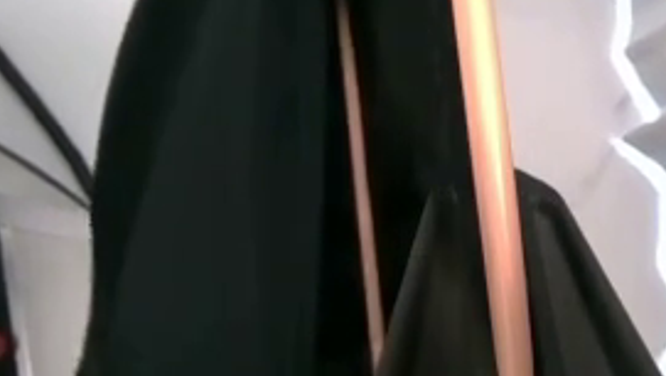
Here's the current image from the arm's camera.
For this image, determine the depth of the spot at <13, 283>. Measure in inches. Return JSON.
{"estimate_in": 33.7}
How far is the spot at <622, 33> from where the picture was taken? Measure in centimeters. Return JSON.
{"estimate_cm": 151.3}
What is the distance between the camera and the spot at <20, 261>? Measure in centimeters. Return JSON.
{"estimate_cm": 86.6}
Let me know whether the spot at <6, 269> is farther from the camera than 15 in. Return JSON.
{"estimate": true}
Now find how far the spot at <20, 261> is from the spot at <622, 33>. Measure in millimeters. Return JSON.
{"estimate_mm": 1163}
